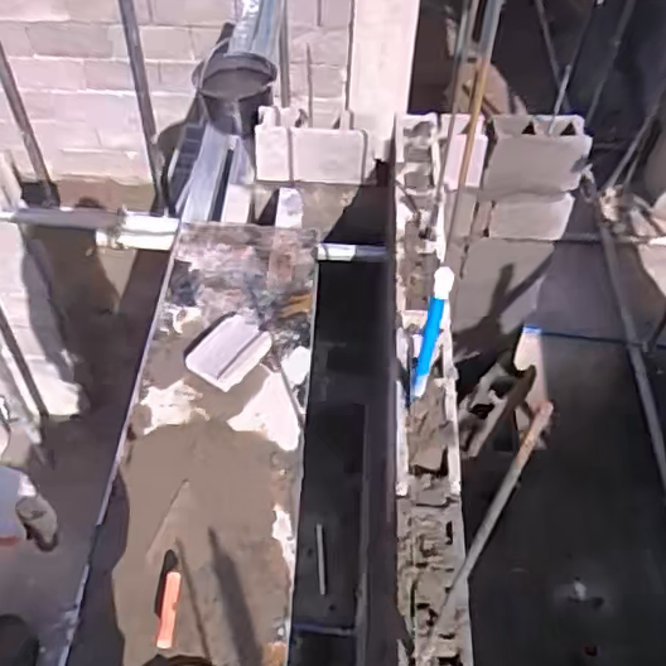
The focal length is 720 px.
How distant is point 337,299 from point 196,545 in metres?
1.358

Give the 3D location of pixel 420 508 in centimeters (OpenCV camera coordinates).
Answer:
(15.9, 32.1, 133.5)

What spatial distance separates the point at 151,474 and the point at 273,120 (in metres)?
1.041

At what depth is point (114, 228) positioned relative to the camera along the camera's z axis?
1.990 metres

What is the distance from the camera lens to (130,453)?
1.556 metres

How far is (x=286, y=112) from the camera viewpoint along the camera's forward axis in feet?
6.633

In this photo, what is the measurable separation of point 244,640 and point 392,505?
1.194 feet

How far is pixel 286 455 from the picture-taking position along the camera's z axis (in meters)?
1.552

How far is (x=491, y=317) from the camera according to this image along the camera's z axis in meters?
2.528

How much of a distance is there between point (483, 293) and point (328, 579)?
49.20 inches

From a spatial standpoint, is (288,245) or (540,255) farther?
(540,255)

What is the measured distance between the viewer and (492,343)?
8.699 ft

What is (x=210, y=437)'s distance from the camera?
1.587 metres

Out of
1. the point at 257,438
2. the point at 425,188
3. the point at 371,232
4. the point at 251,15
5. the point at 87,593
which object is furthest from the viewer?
the point at 251,15

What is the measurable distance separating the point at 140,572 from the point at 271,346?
0.580 metres

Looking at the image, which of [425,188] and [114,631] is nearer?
[114,631]

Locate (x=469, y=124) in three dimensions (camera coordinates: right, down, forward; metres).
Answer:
(0.374, -0.573, 1.967)

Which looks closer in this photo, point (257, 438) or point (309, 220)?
point (257, 438)

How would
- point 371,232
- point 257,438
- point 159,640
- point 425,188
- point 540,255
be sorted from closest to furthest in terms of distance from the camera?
point 159,640, point 257,438, point 425,188, point 371,232, point 540,255

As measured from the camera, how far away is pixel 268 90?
224.1 cm

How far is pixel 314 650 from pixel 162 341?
1.515 metres

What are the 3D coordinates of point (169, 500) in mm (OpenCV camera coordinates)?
(-343, 350, 1498)

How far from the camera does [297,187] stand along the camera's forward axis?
2118 millimetres
